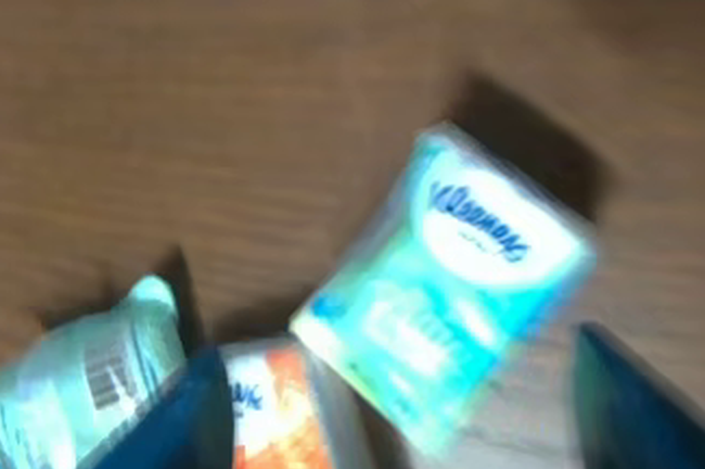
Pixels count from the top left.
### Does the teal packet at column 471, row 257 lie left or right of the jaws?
Right.

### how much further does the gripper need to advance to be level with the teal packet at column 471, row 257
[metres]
About 0.080 metres.

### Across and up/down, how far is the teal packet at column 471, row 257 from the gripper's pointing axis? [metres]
Right 0.023 metres and down 0.032 metres.

